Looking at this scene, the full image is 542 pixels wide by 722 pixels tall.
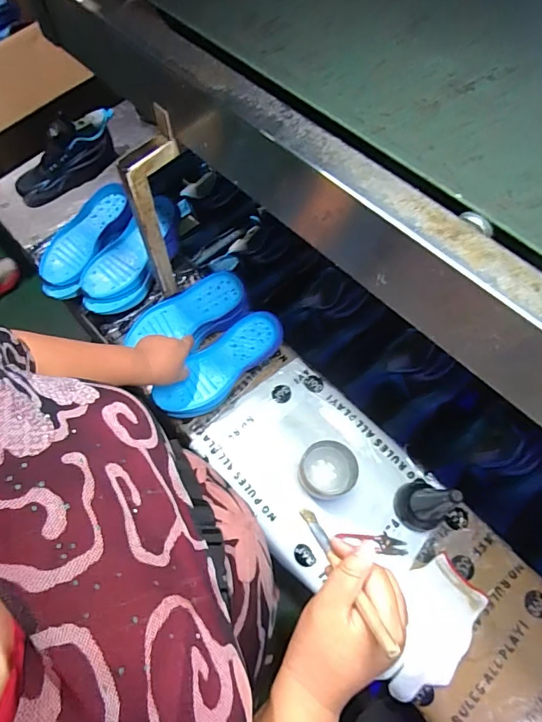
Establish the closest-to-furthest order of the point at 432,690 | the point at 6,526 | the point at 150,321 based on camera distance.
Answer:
1. the point at 6,526
2. the point at 432,690
3. the point at 150,321

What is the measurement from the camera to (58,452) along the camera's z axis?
23.6cm

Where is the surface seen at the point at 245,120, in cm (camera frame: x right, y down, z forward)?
(-2.8, -23.0, 41.2)

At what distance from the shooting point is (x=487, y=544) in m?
0.676

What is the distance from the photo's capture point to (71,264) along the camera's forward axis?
80.3 centimetres

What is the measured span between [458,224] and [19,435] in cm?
35.6

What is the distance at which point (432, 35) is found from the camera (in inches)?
18.75

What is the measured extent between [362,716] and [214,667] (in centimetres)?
67.1

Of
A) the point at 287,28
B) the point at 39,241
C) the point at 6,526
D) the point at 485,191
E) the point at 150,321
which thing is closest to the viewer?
the point at 6,526

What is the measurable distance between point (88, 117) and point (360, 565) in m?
0.975

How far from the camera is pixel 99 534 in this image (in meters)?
0.231

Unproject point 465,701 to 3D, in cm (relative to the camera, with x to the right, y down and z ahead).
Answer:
(24.9, 44.9, 59.7)

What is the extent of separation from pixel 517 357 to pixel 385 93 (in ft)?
0.910

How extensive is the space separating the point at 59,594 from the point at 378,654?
23.5cm

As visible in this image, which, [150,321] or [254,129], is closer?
[254,129]

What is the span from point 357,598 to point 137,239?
0.706 metres

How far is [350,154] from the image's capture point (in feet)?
1.295

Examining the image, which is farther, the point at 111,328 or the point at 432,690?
the point at 111,328

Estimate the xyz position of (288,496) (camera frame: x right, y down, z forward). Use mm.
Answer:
(22, 211, 675)

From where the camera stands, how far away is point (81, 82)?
1109mm

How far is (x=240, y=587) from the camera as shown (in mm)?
377

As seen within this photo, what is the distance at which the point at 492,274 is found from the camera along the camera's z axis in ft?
1.151
